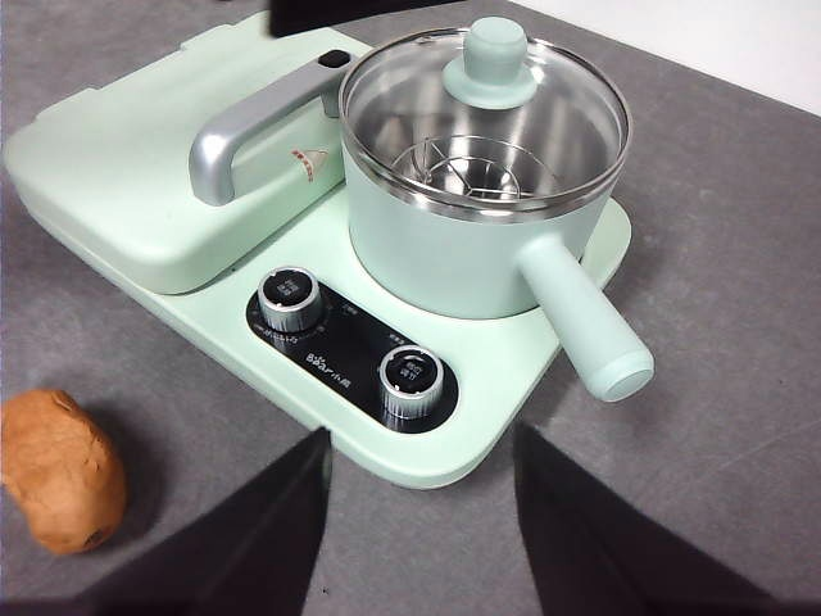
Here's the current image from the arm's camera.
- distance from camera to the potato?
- 28.0 cm
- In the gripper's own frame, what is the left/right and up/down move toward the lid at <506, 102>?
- right by 4.1 cm, up by 6.3 cm
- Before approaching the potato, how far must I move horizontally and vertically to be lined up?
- left by 17.3 cm, down by 10.6 cm
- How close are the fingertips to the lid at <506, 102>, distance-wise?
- 21.2 cm
